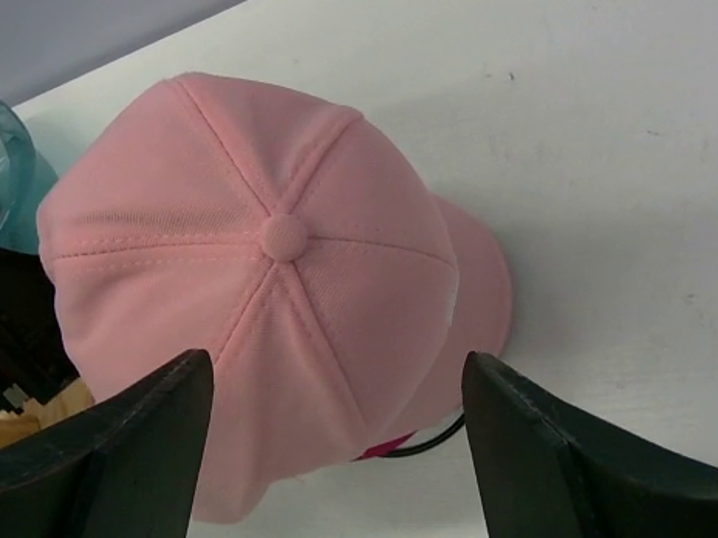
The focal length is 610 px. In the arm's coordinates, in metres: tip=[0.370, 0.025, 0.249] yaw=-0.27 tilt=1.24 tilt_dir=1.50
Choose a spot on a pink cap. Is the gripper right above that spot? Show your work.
Pink cap: pixel (239, 220)
Spot straight below the gripper: (547, 422)
Error right in the image ~ -0.043 m
Error up in the image ~ 0.050 m
Image right, in the arm's axes = (cos(yaw), sin(yaw)) = (cos(-0.27), sin(-0.27)) = (0.964, -0.267)
Image up, in the arm's axes = (-sin(yaw), cos(yaw)) = (0.267, 0.964)
Move = error right * image right + error up * image up = -0.043 * (0.964, -0.267) + 0.050 * (0.267, 0.964) = (-0.028, 0.060) m
Target = tip + move = (0.370, 0.025) + (-0.028, 0.060) = (0.342, 0.085) m
Distance to move = sqrt((-0.028)**2 + 0.060**2) = 0.066 m
Lined up (within 0.02 m)? 0.066 >= 0.02, so no
